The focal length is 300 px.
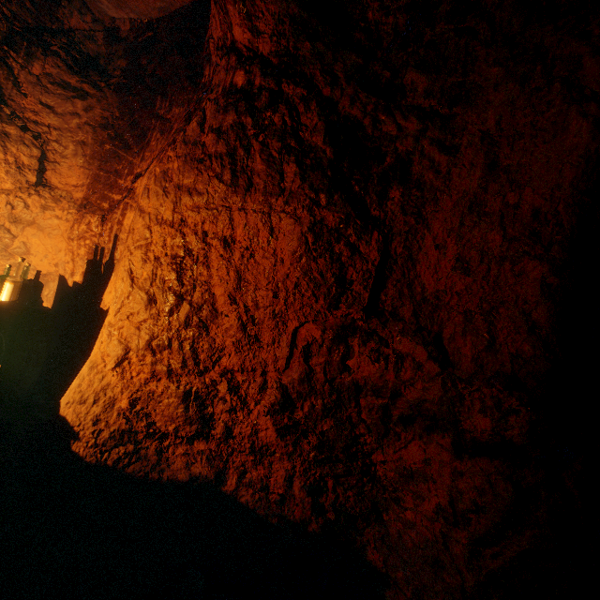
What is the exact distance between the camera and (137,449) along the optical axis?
2.34 meters

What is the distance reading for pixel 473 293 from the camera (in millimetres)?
1486

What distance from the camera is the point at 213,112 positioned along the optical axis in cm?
242

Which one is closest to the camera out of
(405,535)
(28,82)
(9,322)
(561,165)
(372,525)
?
(561,165)

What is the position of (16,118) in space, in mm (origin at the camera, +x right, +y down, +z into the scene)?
(-3246, -2076, 3434)

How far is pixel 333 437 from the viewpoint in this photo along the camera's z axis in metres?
2.01

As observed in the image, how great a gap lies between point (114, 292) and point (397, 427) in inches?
103

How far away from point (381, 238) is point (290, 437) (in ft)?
4.84

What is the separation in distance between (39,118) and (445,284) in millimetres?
4817

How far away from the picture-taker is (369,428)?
1899 mm

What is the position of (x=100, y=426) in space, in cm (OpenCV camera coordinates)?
(-157, 99, 236)

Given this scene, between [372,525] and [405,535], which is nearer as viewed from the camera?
[405,535]

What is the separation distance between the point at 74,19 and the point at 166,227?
342cm

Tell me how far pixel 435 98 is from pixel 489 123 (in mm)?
351

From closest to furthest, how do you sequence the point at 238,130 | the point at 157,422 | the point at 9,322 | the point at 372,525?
the point at 372,525 < the point at 238,130 < the point at 157,422 < the point at 9,322

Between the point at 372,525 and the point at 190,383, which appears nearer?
the point at 372,525

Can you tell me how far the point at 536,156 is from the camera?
4.08ft

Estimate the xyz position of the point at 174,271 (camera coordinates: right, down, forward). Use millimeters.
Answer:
(-1034, -236, 2479)

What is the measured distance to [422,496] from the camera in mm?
1748

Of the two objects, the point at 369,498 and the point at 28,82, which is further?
the point at 28,82

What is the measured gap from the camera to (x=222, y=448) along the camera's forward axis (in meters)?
2.26

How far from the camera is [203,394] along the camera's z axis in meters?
2.35

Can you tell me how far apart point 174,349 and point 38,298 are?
1969mm
